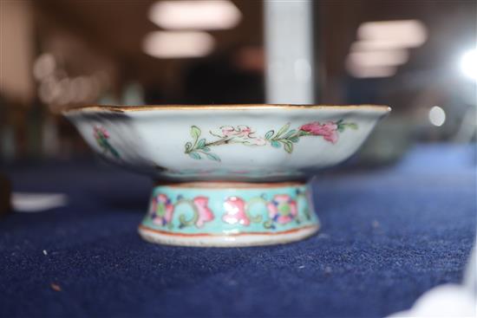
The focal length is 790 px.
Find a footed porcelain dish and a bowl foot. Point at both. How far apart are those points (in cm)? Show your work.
Footed porcelain dish: at (228, 165), depth ≈ 39.6 cm
Bowl foot: at (229, 213), depth ≈ 41.1 cm
Offset in the image plane ≈ 2.5 cm
Depth offset = 41.1 − 39.6 = 1.5 cm
Total distance = √(offset in the image plane² + depth offset²) = √(2.5² + 1.5²) = 2.9 cm
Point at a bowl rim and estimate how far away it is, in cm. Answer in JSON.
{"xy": [223, 106], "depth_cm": 37.0}
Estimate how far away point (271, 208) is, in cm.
41.7
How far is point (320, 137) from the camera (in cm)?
39.8
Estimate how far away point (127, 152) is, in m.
0.405
